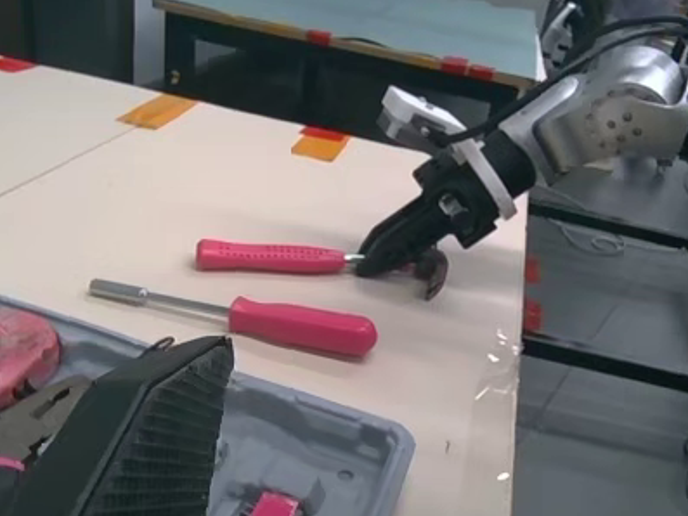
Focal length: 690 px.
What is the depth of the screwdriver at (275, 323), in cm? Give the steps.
True span ≈ 17.4 cm
Opposite edges: (89, 292), (376, 340)
Apparent span = √((376 - 89)² + (340 - 292)²) = 291 px
Depth = focal length · true span / apparent span = 690 · 17.4 / 291 = 41.3 cm
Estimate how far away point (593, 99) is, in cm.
41.9
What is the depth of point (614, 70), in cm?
42.1
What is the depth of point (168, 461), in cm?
7.7
